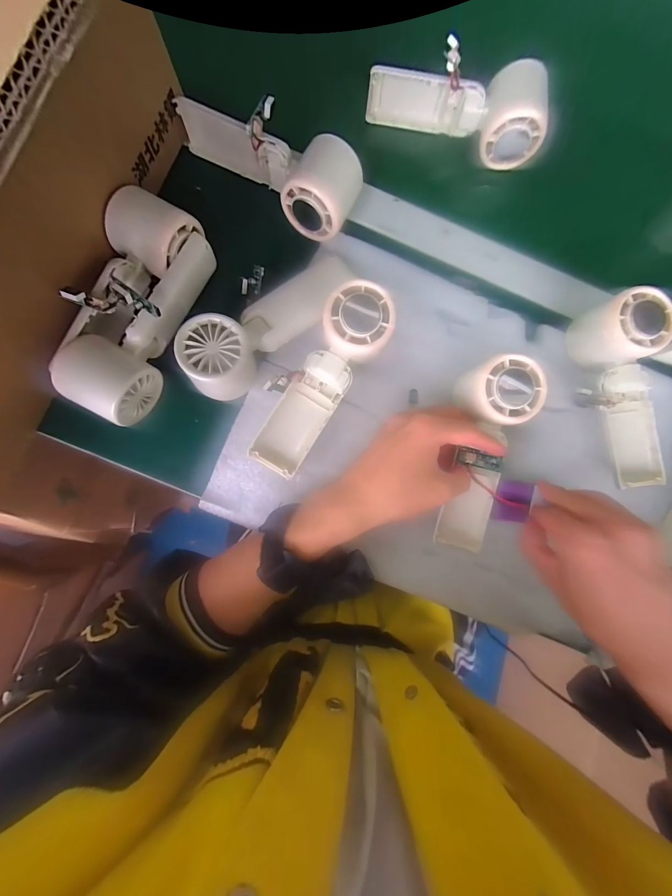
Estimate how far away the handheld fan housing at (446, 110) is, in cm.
31.0
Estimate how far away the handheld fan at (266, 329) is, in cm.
28.9
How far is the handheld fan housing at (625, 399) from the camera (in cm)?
28.7
